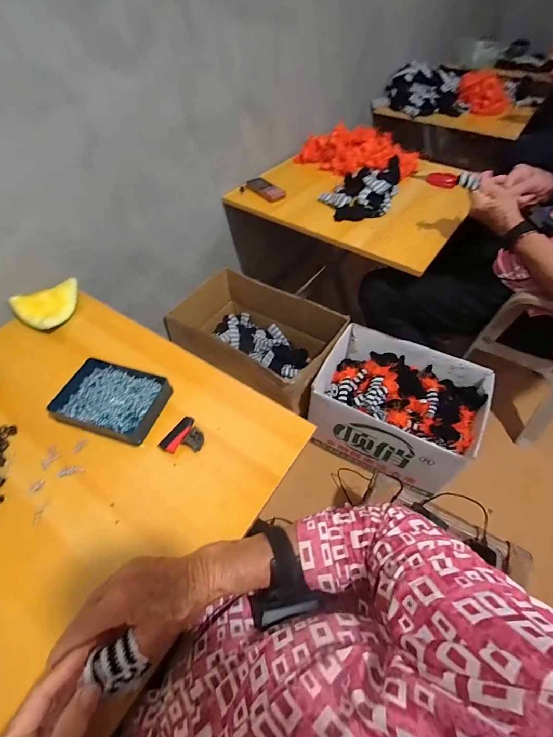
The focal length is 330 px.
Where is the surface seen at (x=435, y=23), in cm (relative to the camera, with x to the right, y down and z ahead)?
(72.8, -158.4, 154.1)

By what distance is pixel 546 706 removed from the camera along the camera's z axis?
0.151 m

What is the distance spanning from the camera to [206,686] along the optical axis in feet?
0.923

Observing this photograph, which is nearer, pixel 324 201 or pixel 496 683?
pixel 496 683

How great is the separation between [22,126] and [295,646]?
2.704 ft

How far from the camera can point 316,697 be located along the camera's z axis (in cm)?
22.7

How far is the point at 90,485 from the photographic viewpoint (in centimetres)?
44.2

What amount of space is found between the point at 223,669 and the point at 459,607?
21.0cm

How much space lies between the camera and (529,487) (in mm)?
948

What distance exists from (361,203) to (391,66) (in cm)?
112.4

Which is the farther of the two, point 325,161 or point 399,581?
point 325,161

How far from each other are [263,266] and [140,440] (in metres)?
0.928

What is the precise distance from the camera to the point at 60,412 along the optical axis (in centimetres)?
49.6

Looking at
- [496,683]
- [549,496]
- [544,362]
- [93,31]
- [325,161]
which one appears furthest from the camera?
[325,161]

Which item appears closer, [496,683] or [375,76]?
[496,683]

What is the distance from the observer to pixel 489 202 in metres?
0.702

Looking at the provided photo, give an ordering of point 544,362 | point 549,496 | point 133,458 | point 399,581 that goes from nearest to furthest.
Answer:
point 399,581 → point 133,458 → point 544,362 → point 549,496

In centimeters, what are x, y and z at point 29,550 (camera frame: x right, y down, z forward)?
(-29.0, 21.4, 39.0)

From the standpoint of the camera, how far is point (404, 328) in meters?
0.897

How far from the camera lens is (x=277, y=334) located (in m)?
1.192

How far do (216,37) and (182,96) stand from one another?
175 mm

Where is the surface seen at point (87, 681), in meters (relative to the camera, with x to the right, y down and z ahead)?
(-0.153, 0.254, 0.270)

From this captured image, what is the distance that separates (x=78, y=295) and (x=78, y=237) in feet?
0.430
